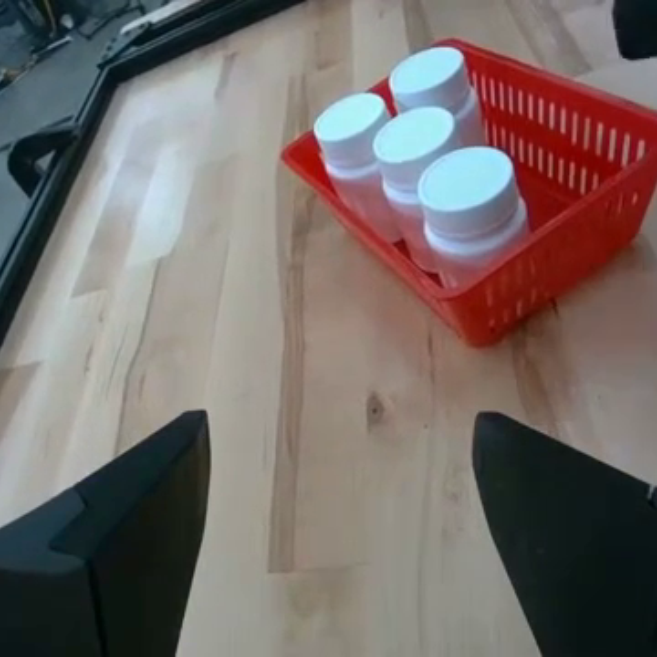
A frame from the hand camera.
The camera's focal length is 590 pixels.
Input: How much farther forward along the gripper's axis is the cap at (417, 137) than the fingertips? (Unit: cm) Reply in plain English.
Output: To be level with the cap at (417, 137), the gripper must still advance 16.4 cm.
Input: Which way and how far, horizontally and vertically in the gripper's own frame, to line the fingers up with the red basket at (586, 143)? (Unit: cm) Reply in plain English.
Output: In the gripper frame, pointing the fingers straight at the red basket at (586, 143) calls for a shift of 11.9 cm to the right and 4.6 cm up.
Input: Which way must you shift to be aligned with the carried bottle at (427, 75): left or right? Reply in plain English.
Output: Relative to my fingers, the carried bottle at (427, 75) is on my right.
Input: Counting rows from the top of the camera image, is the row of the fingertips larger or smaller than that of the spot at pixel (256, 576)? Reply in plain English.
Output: The row number is smaller for the fingertips.
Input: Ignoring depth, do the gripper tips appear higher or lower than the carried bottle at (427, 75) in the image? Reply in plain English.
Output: In the image, the gripper tips appear lower than the carried bottle at (427, 75).
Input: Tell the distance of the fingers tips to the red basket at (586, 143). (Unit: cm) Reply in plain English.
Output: Distance from the fingertips to the red basket at (586, 143): 21.7 cm.
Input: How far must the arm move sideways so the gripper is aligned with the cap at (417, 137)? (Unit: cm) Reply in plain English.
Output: The horizontal offset in the image from the tool tip to the cap at (417, 137) is 4.2 cm to the right.
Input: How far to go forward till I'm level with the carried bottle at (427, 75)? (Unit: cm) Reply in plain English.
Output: The gripper's remaining advance to be level with the carried bottle at (427, 75) is 20.1 cm.
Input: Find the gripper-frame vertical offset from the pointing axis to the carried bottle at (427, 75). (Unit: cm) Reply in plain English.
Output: In gripper coordinates, the vertical correction needed to align with the carried bottle at (427, 75) is 7.5 cm up.
